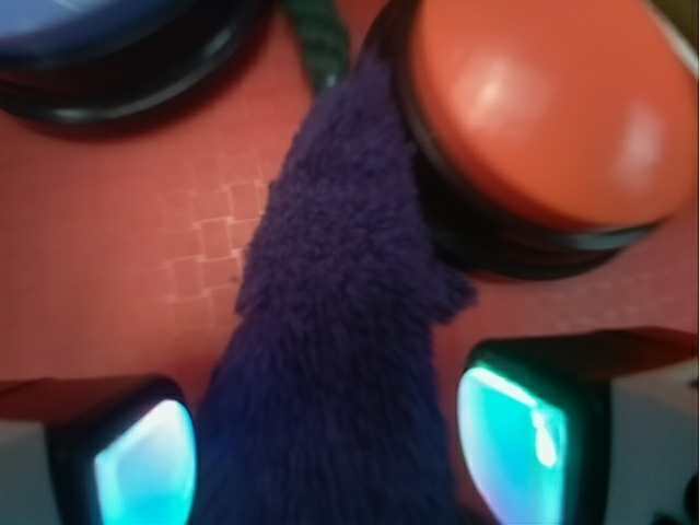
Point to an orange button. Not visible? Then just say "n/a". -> (547, 109)
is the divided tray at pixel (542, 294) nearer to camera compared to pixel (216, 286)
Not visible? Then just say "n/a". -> n/a
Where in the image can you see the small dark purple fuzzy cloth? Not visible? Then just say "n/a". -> (329, 317)
